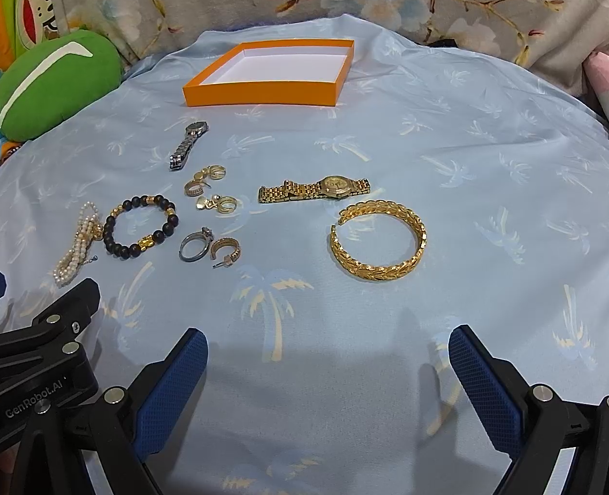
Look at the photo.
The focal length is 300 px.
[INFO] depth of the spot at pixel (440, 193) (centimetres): 20.3
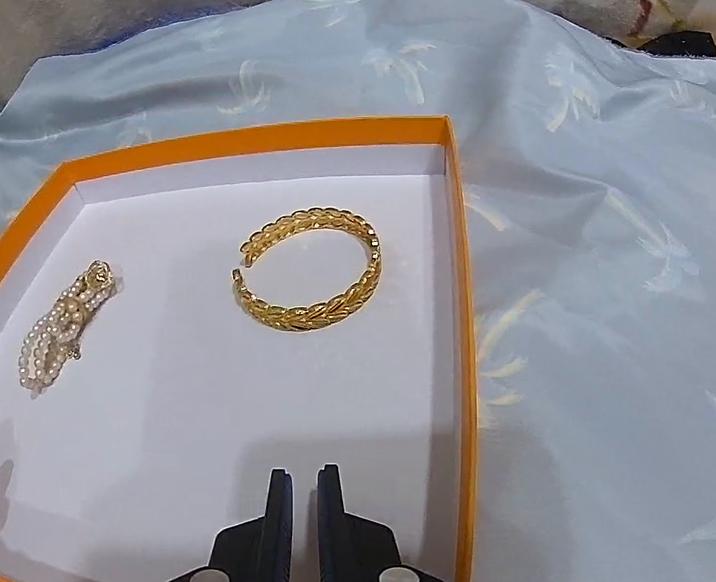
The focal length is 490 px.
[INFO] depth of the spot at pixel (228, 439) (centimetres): 14.2
